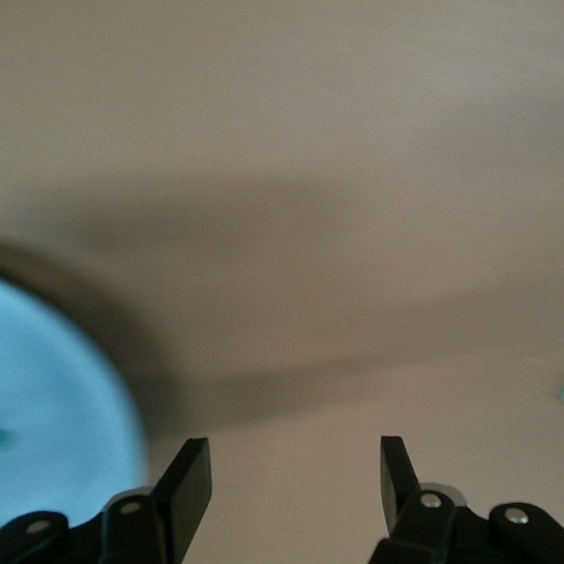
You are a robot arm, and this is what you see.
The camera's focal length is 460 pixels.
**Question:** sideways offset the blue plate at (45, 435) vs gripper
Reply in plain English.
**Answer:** Taken left-right from the claw, the blue plate at (45, 435) is located 5.2 inches to the left.

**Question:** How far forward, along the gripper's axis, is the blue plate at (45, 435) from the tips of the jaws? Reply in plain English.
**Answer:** Projected onto the approach axis, the distance from the fingertips to the blue plate at (45, 435) comes to 2.6 inches.

